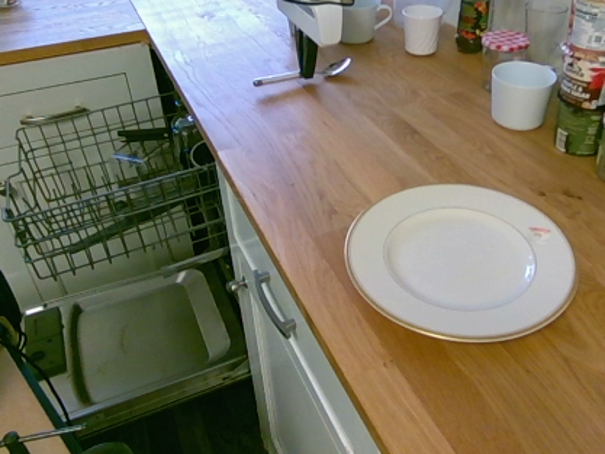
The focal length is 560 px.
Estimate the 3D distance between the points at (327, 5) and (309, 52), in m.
0.13
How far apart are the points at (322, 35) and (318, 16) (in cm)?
3.2
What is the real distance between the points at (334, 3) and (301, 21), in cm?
9.3
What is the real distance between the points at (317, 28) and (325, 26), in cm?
1.4
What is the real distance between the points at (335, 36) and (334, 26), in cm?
1.7
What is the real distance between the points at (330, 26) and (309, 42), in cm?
9.5
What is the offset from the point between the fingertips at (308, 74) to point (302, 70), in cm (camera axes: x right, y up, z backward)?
-1.0, 0.7, 0.6
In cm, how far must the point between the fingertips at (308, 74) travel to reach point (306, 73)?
1.7
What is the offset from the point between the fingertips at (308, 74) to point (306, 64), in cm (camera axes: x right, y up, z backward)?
0.1, 1.4, 3.1
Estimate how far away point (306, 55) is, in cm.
100.6
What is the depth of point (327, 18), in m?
0.90
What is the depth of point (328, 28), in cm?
90.5
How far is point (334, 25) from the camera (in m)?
0.91
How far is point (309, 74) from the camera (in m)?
1.04
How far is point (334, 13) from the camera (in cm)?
90.0
